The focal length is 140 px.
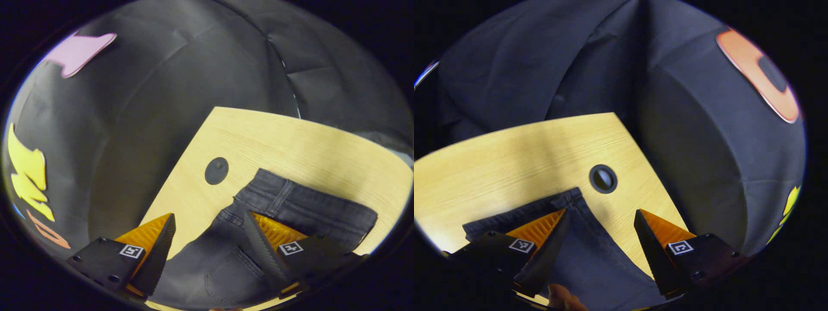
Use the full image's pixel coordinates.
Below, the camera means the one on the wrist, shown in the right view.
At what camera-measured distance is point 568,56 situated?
1.083 ft

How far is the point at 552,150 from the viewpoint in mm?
259

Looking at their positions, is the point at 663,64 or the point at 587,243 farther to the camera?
the point at 663,64

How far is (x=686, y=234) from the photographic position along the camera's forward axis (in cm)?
8.4

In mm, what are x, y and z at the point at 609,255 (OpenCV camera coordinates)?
(-16, 226, 209)

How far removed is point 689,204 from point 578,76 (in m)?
0.589

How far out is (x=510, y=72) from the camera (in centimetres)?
29.3

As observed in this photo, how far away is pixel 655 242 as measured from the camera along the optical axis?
8.0 centimetres

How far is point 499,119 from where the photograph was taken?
45.9cm

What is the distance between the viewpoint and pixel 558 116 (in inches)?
21.21

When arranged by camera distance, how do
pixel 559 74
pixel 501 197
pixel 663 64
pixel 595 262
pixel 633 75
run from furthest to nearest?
1. pixel 559 74
2. pixel 633 75
3. pixel 663 64
4. pixel 595 262
5. pixel 501 197

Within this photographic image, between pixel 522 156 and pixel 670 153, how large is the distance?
12.63 inches

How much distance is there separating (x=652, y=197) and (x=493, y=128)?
0.827 meters

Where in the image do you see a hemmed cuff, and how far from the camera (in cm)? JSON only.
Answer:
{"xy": [525, 211], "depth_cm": 16.6}

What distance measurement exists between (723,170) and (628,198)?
0.783 feet

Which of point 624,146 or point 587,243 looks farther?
point 624,146

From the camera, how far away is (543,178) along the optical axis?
8.65 inches

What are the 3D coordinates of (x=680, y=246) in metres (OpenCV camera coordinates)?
(0.041, 0.064, 0.064)
